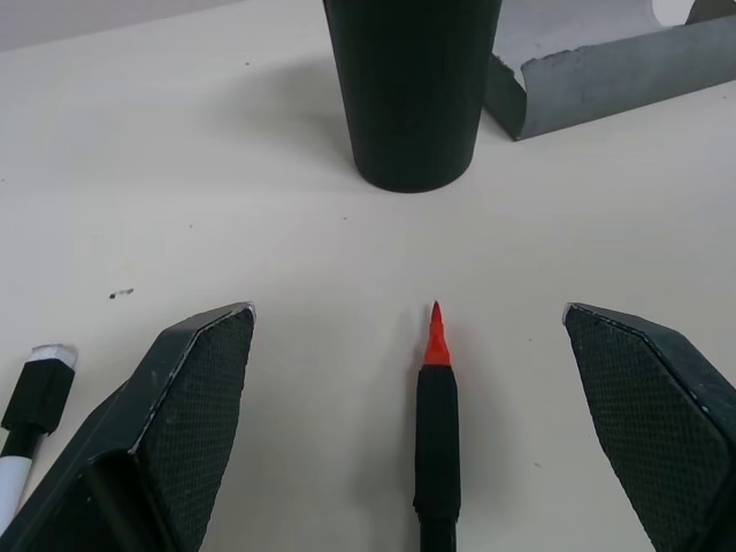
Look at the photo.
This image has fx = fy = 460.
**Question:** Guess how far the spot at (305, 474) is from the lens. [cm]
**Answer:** 12.7 cm

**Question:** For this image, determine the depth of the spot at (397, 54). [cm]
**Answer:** 16.0 cm

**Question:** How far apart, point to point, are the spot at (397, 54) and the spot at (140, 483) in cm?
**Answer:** 15.1 cm

